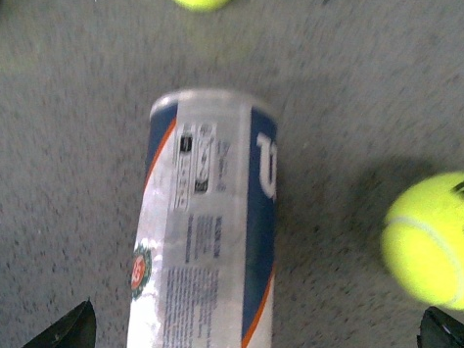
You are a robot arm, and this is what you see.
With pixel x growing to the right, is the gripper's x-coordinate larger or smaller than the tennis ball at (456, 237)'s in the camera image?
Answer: smaller
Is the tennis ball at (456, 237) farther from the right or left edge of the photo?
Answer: left
